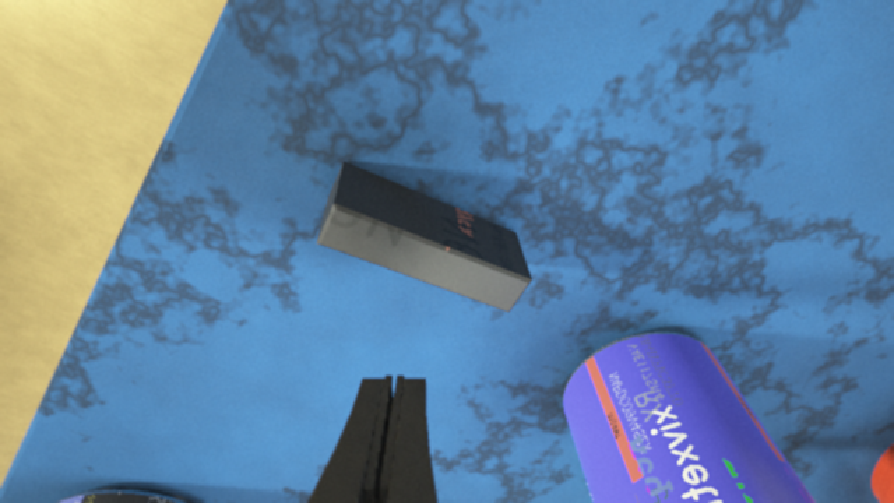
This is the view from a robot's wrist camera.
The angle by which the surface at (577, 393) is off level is 90 deg.
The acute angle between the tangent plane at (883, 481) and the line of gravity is 3 deg.
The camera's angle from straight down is 34 deg.
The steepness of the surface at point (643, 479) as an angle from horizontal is 90 deg.
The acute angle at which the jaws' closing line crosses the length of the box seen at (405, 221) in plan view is 27 deg.
